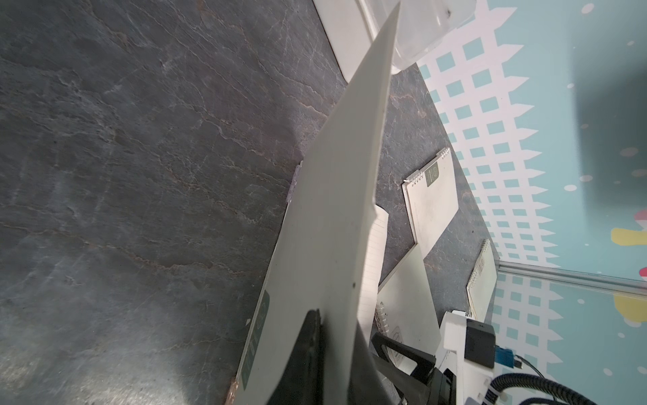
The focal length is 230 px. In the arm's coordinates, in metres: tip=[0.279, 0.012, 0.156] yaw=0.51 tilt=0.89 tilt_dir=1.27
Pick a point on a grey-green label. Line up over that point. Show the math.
Grey-green label: at (432, 173)
Where the gripper would land: (219, 269)
Gap right in the image ≈ 0.395 m
Gap up in the image ≈ 0.129 m
Image right, in the arm's axes = (cos(yaw), sin(yaw)) = (cos(0.51), sin(0.51)) = (0.873, 0.488)
Image up, in the arm's axes = (-sin(yaw), cos(yaw)) = (-0.488, 0.873)
Move = gap right × image right + gap up × image up = 0.395 × (0.873, 0.488) + 0.129 × (-0.488, 0.873) = (0.282, 0.305) m
New position = tip + move = (0.279, 0.012) + (0.282, 0.305) = (0.561, 0.317) m
Distance to move = √(0.282² + 0.305²) = 0.415 m
Lined up already (within 0.02 m)? 0.415 ≥ 0.02, so no
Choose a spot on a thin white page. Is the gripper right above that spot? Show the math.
Thin white page: at (374, 260)
Where the gripper would land: (219, 269)
Gap right in the image ≈ 0.224 m
Gap up in the image ≈ -0.018 m, after correcting for the viewing angle (in raw pixels, the point is above the landing spot)
Image right, in the arm's axes = (cos(yaw), sin(yaw)) = (cos(0.51), sin(0.51)) = (0.873, 0.488)
Image up, in the arm's axes = (-sin(yaw), cos(yaw)) = (-0.488, 0.873)
Move = gap right × image right + gap up × image up = 0.224 × (0.873, 0.488) + (-0.018) × (-0.488, 0.873) = (0.204, 0.094) m
New position = tip + move = (0.279, 0.012) + (0.204, 0.094) = (0.483, 0.106) m
Distance to move = √(0.204² + 0.094²) = 0.225 m
Lined up (within 0.02 m)? 0.225 ≥ 0.02, so no
